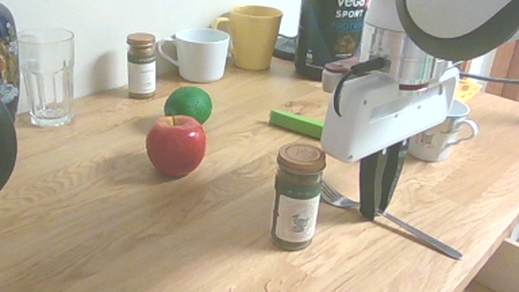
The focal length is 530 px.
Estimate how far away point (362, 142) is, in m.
0.52
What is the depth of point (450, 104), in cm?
61.7
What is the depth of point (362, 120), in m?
0.51
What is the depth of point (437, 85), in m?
0.59
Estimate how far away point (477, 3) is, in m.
0.37
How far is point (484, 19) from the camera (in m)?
0.37
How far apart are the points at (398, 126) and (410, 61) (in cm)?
7.9
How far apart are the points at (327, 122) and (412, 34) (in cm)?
13.2
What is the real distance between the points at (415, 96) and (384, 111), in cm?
5.7
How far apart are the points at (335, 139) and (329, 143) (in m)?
0.01
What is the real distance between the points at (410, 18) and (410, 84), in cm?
14.5
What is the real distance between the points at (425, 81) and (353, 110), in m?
0.10
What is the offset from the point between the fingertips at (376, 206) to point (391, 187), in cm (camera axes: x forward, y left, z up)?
-1.2, -1.3, 2.4
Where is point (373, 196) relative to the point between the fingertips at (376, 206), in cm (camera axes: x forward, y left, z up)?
-2.5, 1.1, 1.5
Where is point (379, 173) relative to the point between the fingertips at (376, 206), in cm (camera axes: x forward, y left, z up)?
-4.3, 1.1, 4.3
